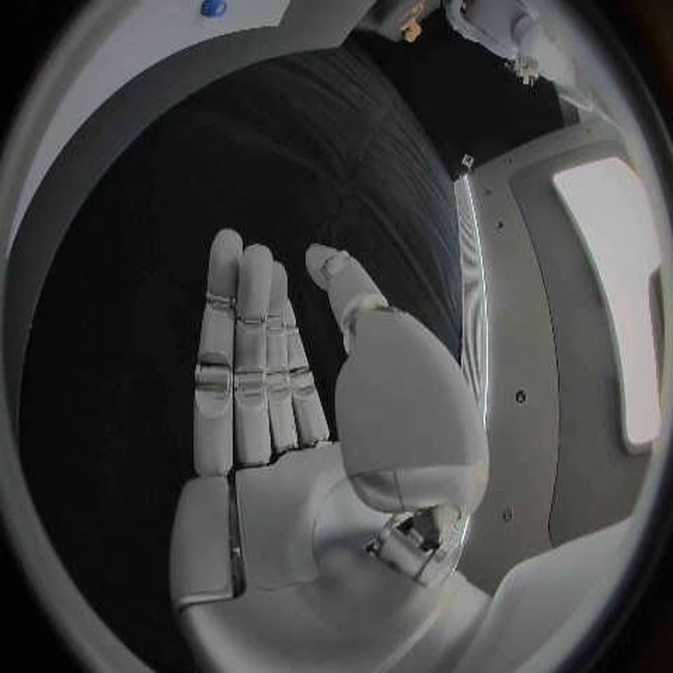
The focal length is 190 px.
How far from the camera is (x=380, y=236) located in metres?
0.92

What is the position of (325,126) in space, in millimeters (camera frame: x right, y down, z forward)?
(-28, -829, 723)

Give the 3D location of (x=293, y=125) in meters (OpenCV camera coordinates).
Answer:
(-0.161, -0.717, 0.609)

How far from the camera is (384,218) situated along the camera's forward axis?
3.110 feet

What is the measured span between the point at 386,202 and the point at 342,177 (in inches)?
12.72

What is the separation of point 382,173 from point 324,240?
661 mm

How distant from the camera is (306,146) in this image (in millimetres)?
654

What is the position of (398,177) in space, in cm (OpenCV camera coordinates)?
(46.7, -87.9, 109.5)

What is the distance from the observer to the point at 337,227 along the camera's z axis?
74.7 centimetres

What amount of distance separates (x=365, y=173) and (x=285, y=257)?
0.67 meters

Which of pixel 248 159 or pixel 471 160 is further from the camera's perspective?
pixel 471 160

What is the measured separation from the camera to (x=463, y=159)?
1899 mm

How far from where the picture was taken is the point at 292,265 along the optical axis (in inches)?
24.10

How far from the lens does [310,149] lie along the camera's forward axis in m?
0.67

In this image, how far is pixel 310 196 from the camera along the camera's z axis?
671 millimetres

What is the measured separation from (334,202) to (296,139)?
0.28 metres

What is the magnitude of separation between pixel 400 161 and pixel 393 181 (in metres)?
0.27

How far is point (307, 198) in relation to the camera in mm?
662
